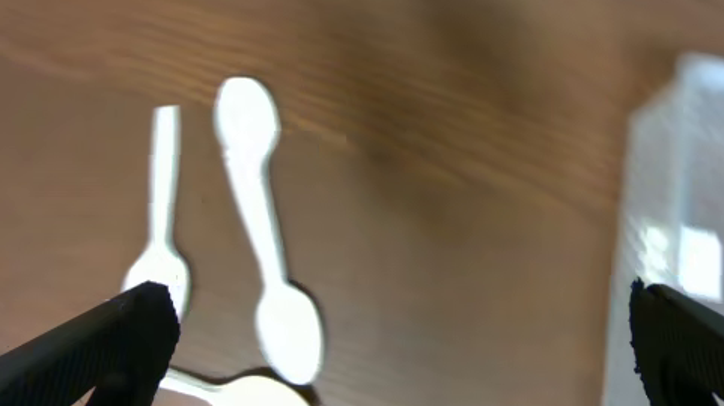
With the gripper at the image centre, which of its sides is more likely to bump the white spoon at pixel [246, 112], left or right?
left
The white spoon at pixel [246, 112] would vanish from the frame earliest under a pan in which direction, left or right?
right
